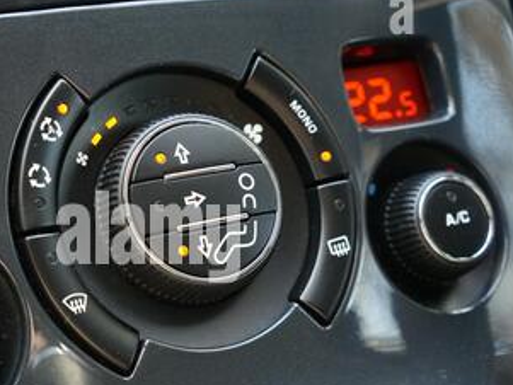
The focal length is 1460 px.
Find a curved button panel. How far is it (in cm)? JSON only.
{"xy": [46, 155], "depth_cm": 39.1}
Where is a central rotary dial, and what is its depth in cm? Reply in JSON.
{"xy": [191, 206], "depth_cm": 38.9}
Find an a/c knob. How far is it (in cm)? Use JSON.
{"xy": [438, 225], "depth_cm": 41.7}
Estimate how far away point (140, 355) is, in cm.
38.9
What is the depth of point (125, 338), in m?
0.390
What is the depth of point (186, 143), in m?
0.395
